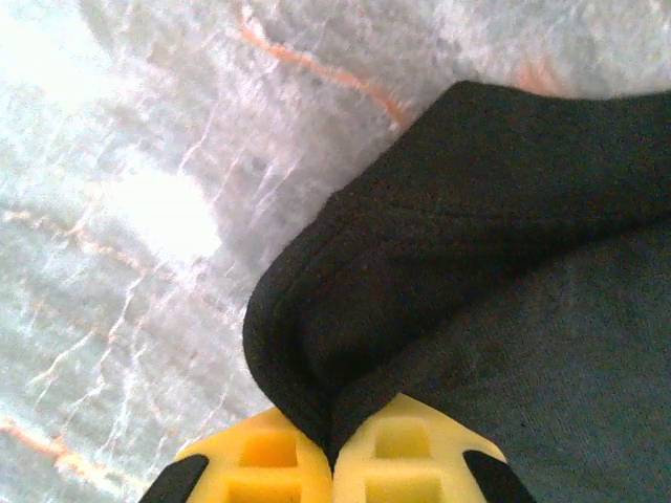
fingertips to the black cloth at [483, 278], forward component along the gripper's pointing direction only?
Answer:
7 millimetres
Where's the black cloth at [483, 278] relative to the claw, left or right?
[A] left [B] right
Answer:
B
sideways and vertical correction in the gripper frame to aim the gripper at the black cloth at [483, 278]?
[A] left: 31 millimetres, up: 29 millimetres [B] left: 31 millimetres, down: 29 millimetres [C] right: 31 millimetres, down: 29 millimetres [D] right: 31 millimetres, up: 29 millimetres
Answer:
D
